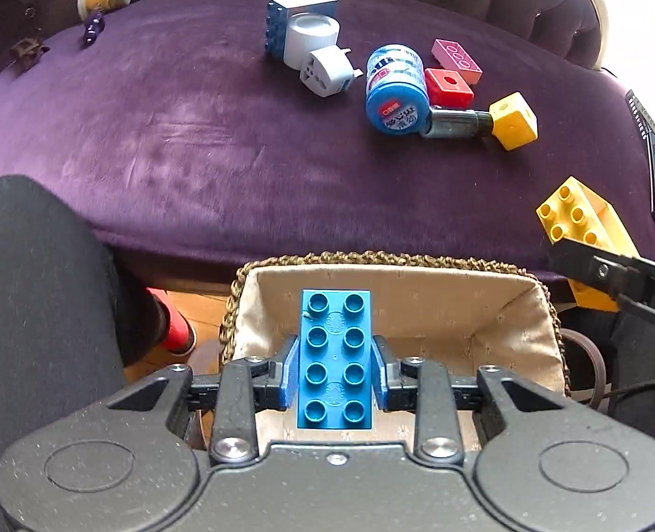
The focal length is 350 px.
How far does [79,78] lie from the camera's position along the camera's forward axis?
0.256 metres

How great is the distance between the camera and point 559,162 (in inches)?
11.63

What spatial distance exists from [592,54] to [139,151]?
2.634ft

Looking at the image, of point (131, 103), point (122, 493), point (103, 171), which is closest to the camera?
point (122, 493)

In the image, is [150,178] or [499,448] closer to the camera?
[499,448]

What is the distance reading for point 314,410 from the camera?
118mm

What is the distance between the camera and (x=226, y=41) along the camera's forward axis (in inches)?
11.75

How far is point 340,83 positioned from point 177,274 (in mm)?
196

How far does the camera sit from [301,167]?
0.790 ft

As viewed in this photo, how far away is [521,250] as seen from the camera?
0.246m

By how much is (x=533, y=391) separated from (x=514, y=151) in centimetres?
28.1

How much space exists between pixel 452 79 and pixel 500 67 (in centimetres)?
17.9

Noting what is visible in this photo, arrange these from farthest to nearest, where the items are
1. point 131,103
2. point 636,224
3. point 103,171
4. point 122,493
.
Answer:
point 636,224 > point 131,103 > point 103,171 > point 122,493

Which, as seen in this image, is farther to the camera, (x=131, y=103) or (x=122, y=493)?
(x=131, y=103)

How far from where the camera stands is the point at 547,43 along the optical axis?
0.466m

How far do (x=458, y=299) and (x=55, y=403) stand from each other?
249 millimetres

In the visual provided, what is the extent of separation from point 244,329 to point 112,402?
119 millimetres

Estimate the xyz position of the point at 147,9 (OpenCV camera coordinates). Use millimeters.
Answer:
(-246, -343, 331)

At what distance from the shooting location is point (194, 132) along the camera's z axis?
0.241 meters

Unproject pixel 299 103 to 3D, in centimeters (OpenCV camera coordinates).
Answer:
(-2.4, -13.3, 26.7)

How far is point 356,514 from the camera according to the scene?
0.146 ft

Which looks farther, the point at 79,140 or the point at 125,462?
the point at 79,140

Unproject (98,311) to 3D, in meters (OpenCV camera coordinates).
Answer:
(-0.107, 0.021, 0.137)
